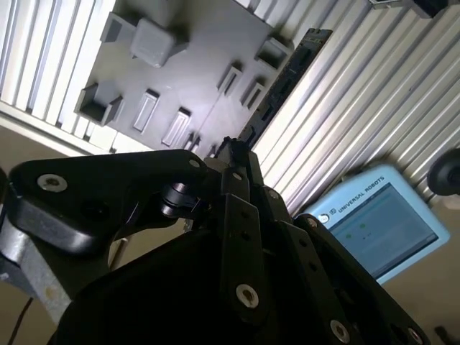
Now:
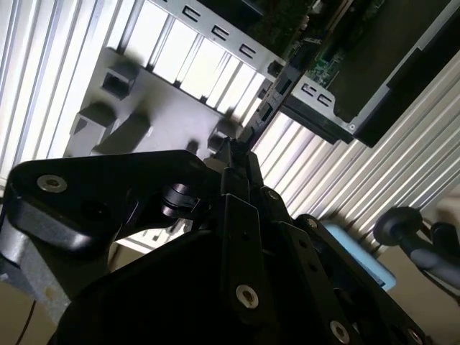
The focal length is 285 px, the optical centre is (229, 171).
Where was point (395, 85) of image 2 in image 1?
out of view
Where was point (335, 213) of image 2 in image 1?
[387, 154]
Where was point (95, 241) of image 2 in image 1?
on the gripper
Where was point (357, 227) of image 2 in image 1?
[410, 172]
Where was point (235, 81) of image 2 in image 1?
out of view
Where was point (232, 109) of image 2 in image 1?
[283, 22]
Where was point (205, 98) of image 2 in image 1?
[253, 8]
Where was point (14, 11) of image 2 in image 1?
out of view
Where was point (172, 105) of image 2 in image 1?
[215, 16]
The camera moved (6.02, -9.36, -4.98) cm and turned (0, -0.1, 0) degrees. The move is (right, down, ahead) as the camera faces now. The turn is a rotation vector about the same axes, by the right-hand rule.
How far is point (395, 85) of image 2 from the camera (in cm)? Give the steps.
Same point in image 1: out of view, so can't triangulate
Depth ≈ 21.5 cm
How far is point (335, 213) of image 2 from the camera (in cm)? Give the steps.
Same point in image 1: (387, 154)
Lens distortion: small
Corrected for the turn = (387, 154) rotated by (0, 0.1, 0) degrees = (388, 154)
Shift in y = 154 - 213 = -59 px
Pixels from centre = 154 - 171 = -17 px
Depth = (focal length × move down - pixels from centre × move ahead) / shift = (285 × (-9.36) - (-17) × (-4.98)) / (-59) = (-2667.6 - 84.66) / (-59) = -2752.26 / (-59) = 46.6 cm
